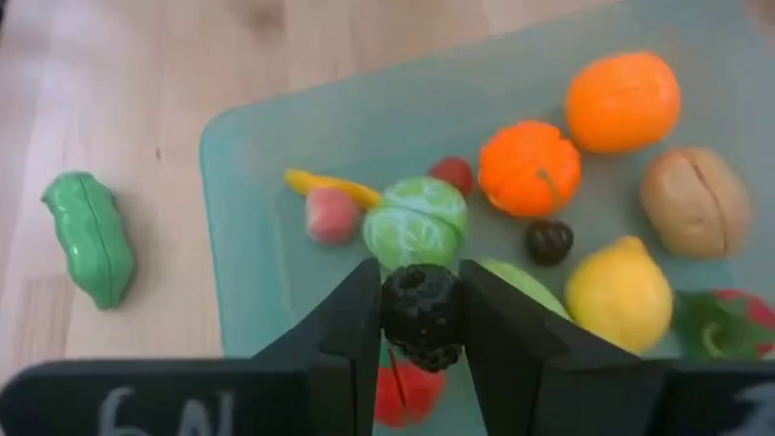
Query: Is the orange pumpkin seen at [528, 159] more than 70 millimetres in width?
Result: No
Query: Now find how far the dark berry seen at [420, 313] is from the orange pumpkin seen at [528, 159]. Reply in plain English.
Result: It's about 135 millimetres.
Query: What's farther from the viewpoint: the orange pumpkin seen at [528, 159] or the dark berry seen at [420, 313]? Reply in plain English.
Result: the orange pumpkin
